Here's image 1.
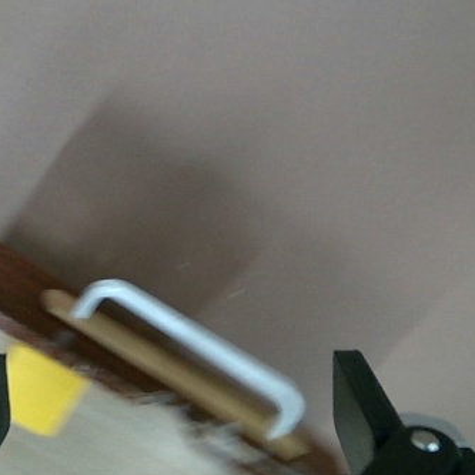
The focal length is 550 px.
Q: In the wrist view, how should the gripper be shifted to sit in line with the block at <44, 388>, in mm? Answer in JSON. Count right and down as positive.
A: {"right_mm": -88, "down_mm": 100}
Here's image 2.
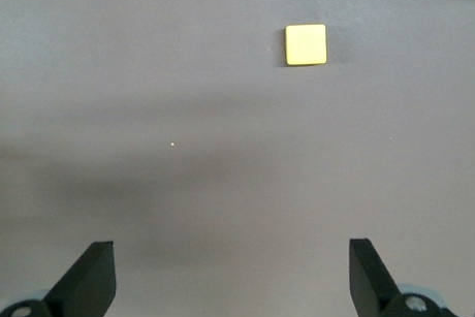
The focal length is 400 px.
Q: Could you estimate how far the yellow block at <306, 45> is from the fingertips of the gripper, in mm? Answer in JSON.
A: {"answer_mm": 370}
